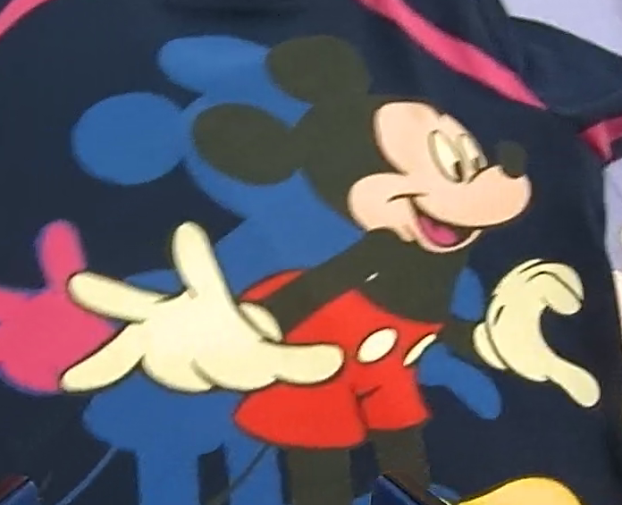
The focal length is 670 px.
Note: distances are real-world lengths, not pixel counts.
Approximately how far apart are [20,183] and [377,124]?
7.19 inches

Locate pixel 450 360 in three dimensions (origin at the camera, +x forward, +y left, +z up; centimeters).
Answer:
(28.0, -6.1, -4.5)

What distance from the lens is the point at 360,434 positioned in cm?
25.0

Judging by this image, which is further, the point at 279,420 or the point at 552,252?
the point at 552,252

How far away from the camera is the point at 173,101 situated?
32.8cm

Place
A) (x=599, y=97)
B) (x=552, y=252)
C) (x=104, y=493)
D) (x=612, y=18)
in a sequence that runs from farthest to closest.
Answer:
(x=612, y=18) → (x=599, y=97) → (x=552, y=252) → (x=104, y=493)

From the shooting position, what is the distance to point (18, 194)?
281 millimetres

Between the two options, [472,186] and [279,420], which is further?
[472,186]

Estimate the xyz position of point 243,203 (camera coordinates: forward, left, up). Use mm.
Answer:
(301, 30, 22)

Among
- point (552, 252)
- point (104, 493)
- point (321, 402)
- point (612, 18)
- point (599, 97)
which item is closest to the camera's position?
point (104, 493)

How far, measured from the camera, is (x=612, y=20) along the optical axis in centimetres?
46.6

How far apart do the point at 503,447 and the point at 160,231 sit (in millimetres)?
172

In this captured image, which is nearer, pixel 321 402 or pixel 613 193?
pixel 321 402

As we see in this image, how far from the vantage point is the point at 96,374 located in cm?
24.3

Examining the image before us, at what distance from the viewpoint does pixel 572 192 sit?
1.137 ft

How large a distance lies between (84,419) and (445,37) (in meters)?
0.306

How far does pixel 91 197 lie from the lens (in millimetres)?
288

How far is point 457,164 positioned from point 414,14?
11.8 centimetres

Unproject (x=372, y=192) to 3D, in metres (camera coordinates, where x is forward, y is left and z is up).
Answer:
(0.321, -0.030, 0.029)

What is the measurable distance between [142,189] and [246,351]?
3.58 inches

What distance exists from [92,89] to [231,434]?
7.49 inches

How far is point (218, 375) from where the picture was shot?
0.831 ft

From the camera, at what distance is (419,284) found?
298 millimetres
